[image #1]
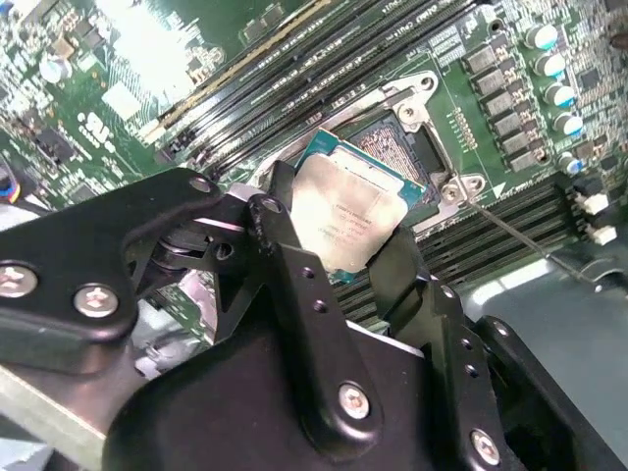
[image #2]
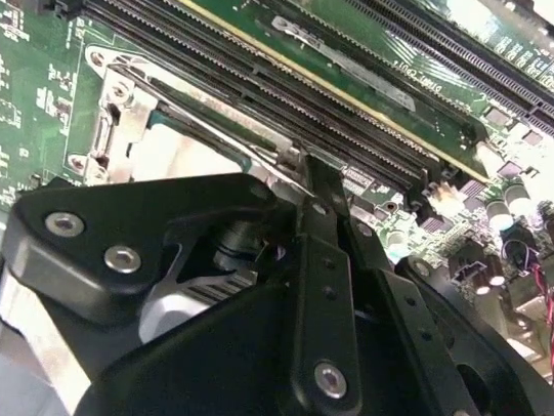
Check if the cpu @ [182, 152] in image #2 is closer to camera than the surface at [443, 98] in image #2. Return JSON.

{"estimate": false}

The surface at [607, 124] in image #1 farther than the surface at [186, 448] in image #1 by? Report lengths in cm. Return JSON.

{"estimate_cm": 12.3}

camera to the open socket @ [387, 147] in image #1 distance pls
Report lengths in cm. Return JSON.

{"estimate_cm": 17.8}

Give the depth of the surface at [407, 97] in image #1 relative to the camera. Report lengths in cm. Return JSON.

{"estimate_cm": 16.5}

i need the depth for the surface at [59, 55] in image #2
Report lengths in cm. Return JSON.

{"estimate_cm": 15.4}

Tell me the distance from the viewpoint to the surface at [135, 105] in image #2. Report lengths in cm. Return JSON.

{"estimate_cm": 15.3}

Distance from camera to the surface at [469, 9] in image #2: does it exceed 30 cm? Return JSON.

{"estimate": false}

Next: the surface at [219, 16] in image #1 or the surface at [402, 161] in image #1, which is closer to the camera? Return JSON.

{"estimate": "surface at [219, 16] in image #1"}

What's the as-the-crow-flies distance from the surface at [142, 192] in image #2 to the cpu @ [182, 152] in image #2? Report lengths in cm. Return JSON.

{"estimate_cm": 7.4}

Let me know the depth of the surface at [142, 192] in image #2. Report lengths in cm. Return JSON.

{"estimate_cm": 9.1}

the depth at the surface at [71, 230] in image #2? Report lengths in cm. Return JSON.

{"estimate_cm": 7.3}

